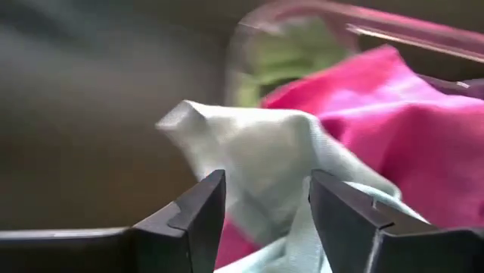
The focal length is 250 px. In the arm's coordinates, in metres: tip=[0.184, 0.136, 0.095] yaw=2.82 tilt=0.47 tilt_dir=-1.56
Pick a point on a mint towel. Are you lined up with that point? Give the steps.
Mint towel: at (265, 164)
Spot straight below the gripper: (271, 175)
Offset right in the image ≈ -0.003 m
Offset up in the image ≈ 0.005 m
Image right, in the arm's axes = (cos(yaw), sin(yaw)) = (cos(2.82), sin(2.82)) = (-0.949, 0.316)
Image up, in the arm's axes = (-sin(yaw), cos(yaw)) = (-0.316, -0.949)
Move = offset right × image right + offset up × image up = -0.003 × (-0.949, 0.316) + 0.005 × (-0.316, -0.949) = (0.001, -0.006) m
Goal = tip + move = (0.184, 0.136) + (0.001, -0.006) = (0.185, 0.130) m
Length of the move = √(0.001² + (-0.006)²) = 0.006 m
Lined up (within 0.02 m)? 0.006 < 0.02, so yes
